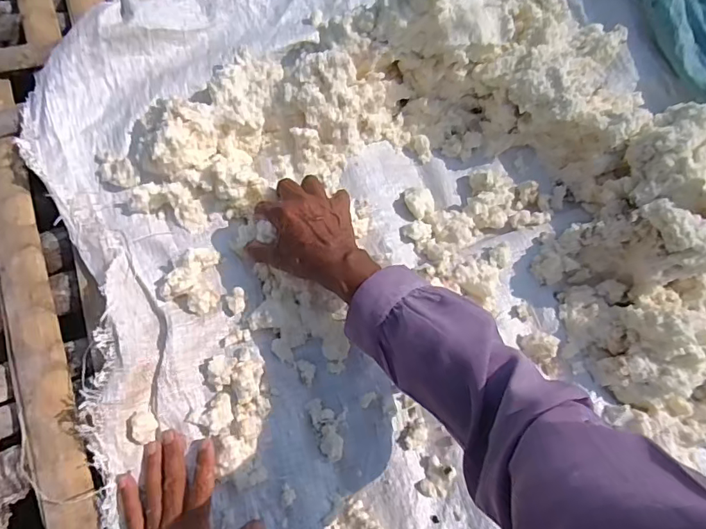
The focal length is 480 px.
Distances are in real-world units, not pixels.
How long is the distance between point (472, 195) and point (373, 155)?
141mm

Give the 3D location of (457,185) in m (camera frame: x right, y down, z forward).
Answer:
(0.139, -0.106, 0.638)

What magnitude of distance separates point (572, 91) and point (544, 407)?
0.406m

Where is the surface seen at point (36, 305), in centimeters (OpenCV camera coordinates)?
(-35.2, 4.6, 53.3)

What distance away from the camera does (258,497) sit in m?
0.484

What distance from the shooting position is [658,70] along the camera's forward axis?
0.681m

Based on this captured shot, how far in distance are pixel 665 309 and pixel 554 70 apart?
0.973 feet

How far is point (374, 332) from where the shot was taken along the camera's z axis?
43.0 cm

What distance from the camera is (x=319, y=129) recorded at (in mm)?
602

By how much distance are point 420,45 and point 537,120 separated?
172 mm

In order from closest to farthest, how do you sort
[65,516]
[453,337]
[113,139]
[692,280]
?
1. [453,337]
2. [65,516]
3. [692,280]
4. [113,139]

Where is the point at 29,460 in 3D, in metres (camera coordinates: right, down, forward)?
(-0.323, 0.196, 0.478)

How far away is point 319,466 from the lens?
0.500 metres

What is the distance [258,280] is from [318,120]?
0.687ft

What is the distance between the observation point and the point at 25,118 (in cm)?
59.2

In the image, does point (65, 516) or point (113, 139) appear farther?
point (113, 139)

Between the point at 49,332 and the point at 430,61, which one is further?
the point at 430,61

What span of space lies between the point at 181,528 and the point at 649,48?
834mm

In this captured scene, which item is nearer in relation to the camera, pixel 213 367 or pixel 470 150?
pixel 213 367

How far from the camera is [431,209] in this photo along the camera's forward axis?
1.993 ft

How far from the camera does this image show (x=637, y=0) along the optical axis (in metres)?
0.681

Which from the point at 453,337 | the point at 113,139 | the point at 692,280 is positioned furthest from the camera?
the point at 113,139

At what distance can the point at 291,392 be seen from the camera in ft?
1.714
